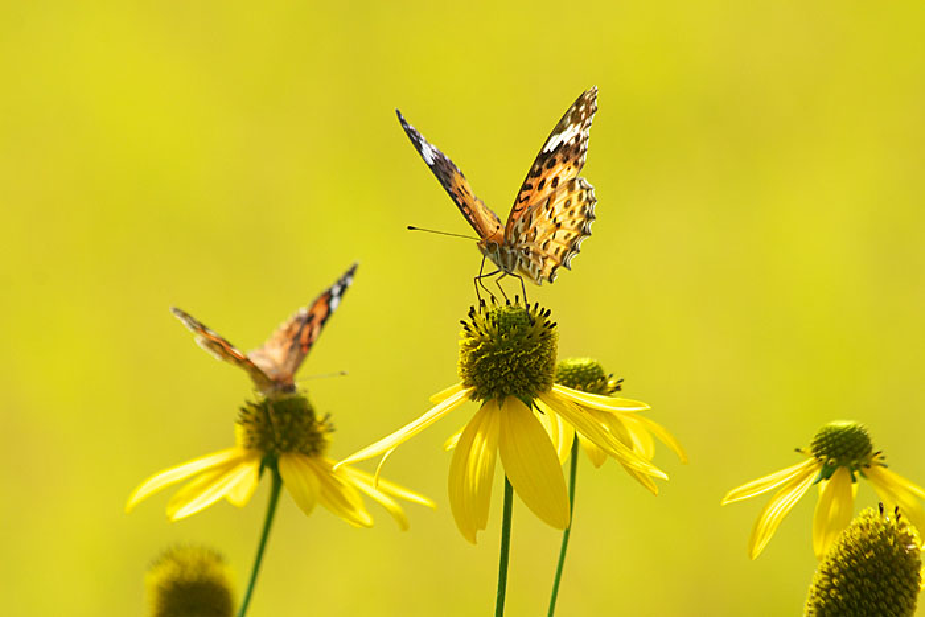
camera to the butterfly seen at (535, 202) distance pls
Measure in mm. Its depth is about 323mm.
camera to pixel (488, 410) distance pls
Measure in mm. Its depth is about 294mm.
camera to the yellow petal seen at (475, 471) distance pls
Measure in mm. Its depth is about 276mm.
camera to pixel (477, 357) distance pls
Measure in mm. Its depth is about 298mm.
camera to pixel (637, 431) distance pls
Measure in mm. Its depth is about 328mm.
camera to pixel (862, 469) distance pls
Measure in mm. Its depth is about 325mm.
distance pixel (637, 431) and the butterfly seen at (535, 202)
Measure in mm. It's about 54mm.
